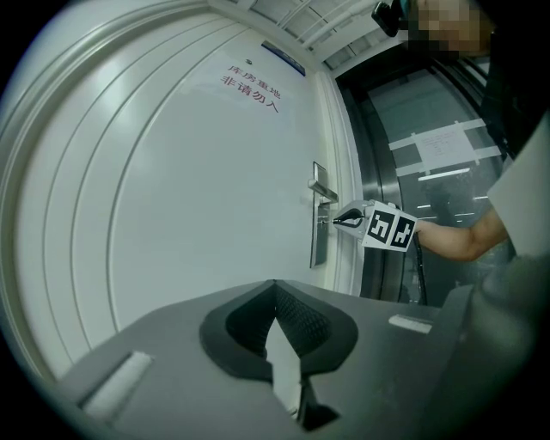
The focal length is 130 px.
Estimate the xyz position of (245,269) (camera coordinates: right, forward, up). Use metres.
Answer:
(-0.057, 0.233, -0.099)

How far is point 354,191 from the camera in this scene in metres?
0.442

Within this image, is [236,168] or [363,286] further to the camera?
[363,286]

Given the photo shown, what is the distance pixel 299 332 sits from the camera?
0.071 m

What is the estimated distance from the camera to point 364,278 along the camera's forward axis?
1.652ft

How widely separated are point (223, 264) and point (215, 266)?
0.016m

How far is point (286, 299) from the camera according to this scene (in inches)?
3.35

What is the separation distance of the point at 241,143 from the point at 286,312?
0.297 m

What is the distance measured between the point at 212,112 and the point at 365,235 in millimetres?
403

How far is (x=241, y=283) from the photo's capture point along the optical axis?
0.223m

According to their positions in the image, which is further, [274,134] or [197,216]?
[274,134]

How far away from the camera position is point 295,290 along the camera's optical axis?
8.6cm

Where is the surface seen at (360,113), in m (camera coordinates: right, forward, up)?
(0.576, 0.642, 0.711)

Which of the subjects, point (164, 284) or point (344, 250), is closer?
point (164, 284)

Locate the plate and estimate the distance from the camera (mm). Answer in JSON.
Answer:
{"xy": [318, 235], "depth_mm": 357}

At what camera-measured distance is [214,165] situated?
0.708 feet

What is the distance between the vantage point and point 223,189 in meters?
0.223
